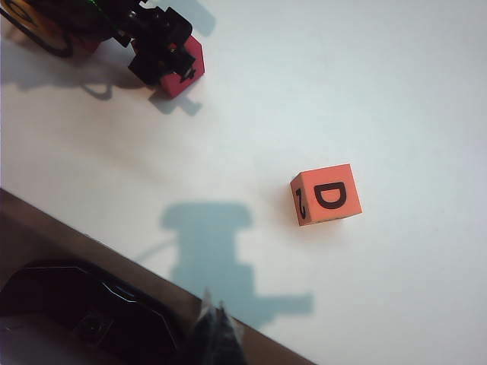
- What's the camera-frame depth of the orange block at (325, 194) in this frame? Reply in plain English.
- Maybe 0.337 m.
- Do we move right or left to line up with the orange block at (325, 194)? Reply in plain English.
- I'm going with right.
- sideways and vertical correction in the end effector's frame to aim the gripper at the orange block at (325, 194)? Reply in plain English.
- It's 0.080 m right and 0.105 m down in the gripper's frame.
